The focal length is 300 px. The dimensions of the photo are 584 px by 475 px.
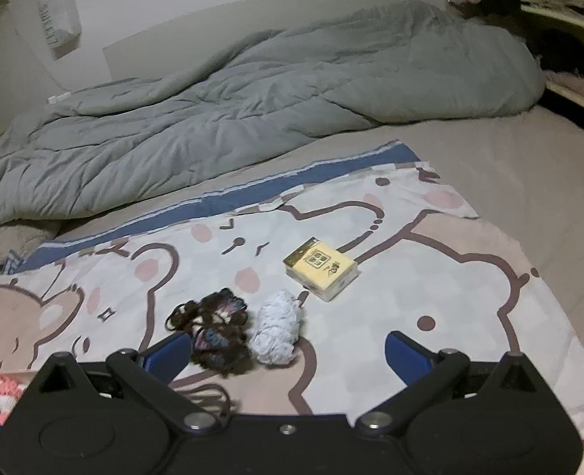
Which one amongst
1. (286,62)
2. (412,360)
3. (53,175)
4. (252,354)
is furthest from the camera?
(286,62)

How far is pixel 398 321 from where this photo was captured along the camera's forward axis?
0.930 feet

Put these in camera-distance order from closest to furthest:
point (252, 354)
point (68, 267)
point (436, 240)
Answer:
point (252, 354) < point (436, 240) < point (68, 267)

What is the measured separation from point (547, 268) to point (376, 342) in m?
0.262

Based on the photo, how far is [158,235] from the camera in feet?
1.492

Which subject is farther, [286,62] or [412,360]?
[286,62]

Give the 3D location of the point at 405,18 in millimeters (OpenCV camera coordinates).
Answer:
(372, -735, 756)

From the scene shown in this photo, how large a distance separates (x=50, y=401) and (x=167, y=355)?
2.26 inches

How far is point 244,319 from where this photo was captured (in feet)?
0.994

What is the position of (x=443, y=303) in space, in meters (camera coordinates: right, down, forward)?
(0.160, 0.067, 0.285)

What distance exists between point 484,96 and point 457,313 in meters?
0.675

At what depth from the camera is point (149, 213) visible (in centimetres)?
55.1

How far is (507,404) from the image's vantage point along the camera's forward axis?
0.049 metres

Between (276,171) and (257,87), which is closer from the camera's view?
(276,171)

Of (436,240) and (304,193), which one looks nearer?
(436,240)

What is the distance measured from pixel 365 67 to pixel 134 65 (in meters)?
0.806

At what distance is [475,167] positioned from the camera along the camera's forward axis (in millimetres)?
479

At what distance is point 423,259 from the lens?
0.332 m

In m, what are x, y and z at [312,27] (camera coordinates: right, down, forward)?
(0.066, -0.664, 0.784)

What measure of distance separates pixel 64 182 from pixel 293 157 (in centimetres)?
53.1

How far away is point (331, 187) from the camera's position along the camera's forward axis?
46.9cm

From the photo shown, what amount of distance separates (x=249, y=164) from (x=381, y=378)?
1.656 feet

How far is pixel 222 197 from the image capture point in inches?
20.97
